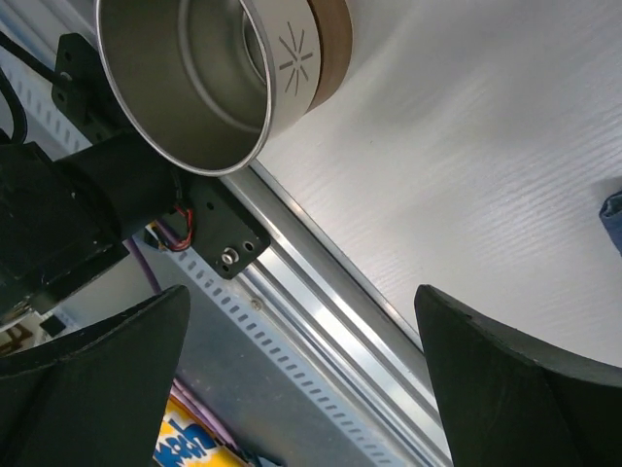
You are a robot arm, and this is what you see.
Please tell me the depth of pixel (447, 129) as seen from the camera. No need to be exact. Spell it out.
Answer:
eighteen centimetres
How much distance separates the camera from pixel (486, 452)? No need to be exact. Spell it out.
Answer:
nine centimetres
Which has more distance from the camera: pixel (152, 366) or pixel (603, 126)?
Answer:
pixel (603, 126)
